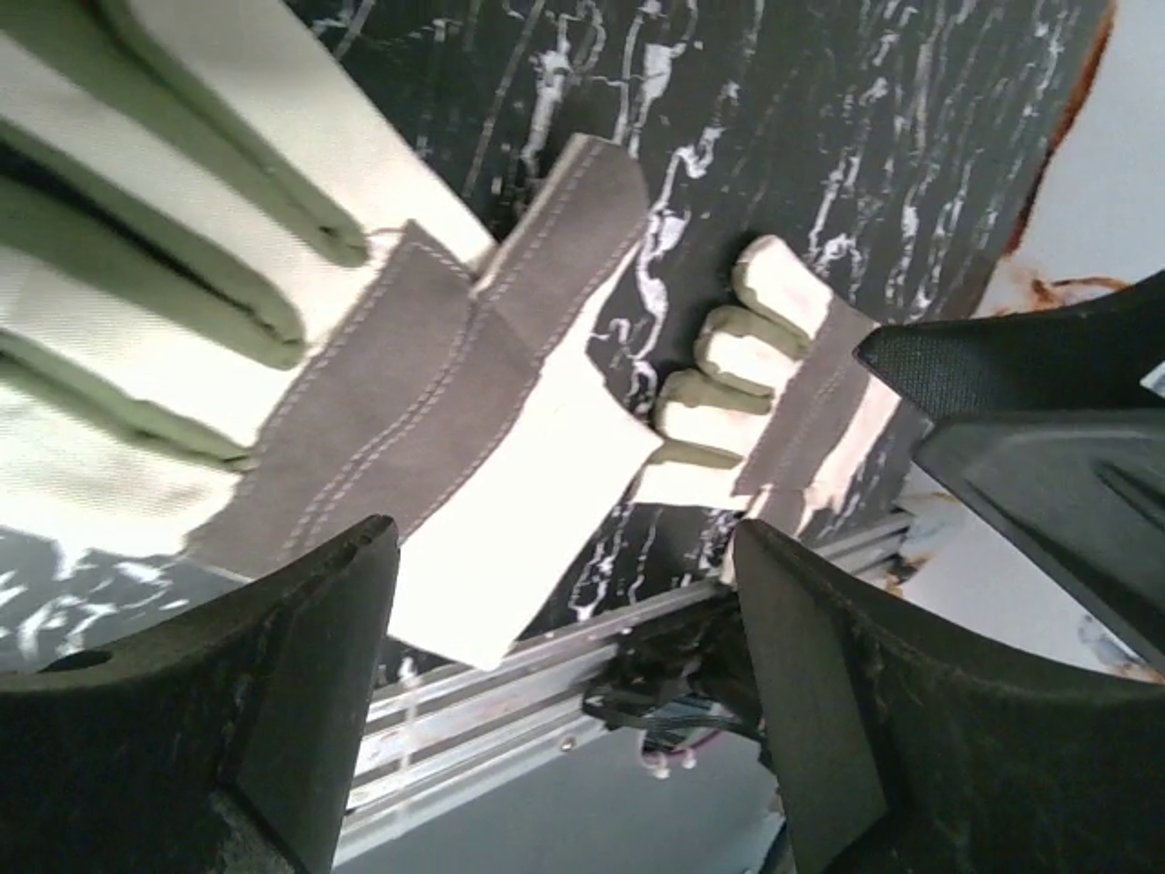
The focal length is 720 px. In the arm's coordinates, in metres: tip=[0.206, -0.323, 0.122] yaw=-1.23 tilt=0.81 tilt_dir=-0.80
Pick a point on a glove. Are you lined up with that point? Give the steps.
Glove: pixel (774, 419)
Spot straight below the gripper: (335, 375)
Error right in the picture ~ 0.238 m
Error up in the picture ~ -0.106 m
Picture right, in the arm's axes = (cos(yaw), sin(yaw)) = (cos(-1.23), sin(-1.23)) = (0.334, -0.942)
Picture up, in the arm's axes = (-sin(yaw), cos(yaw)) = (0.942, 0.334)
Move = error right * picture right + error up * picture up = 0.238 * (0.334, -0.942) + (-0.106) * (0.942, 0.334) = (-0.020, -0.260) m
Goal = tip + move = (0.206, -0.323) + (-0.020, -0.260) = (0.186, -0.583) m
Distance to move = sqrt((-0.020)**2 + (-0.260)**2) = 0.261 m
Lined up (within 0.02 m)? 0.261 >= 0.02, so no
